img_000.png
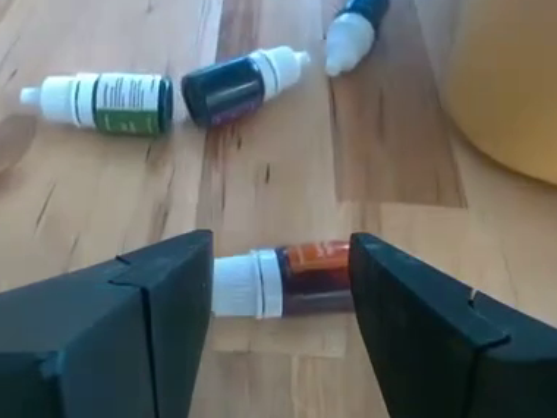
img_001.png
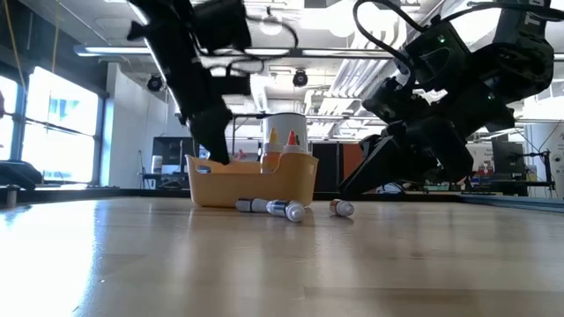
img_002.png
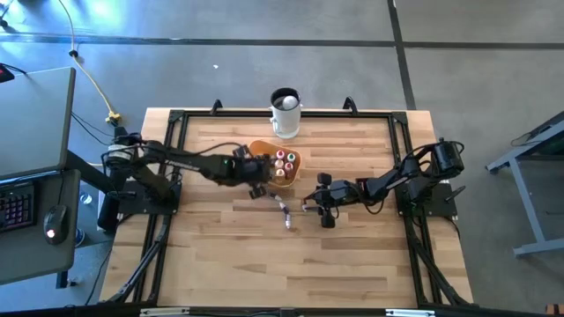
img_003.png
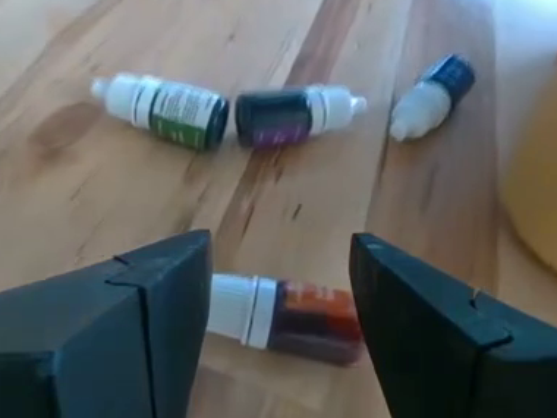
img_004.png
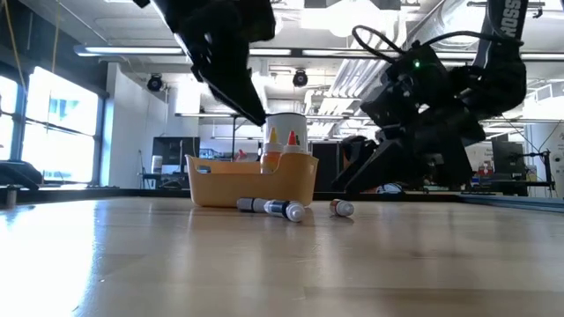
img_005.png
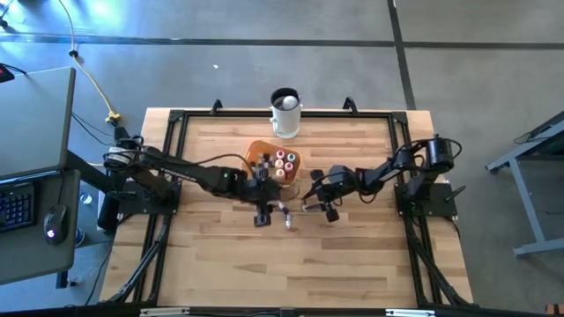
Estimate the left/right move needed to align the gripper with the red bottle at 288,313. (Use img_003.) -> 0.1 centimetres to the right
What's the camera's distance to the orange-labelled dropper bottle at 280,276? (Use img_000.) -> 12.0 centimetres
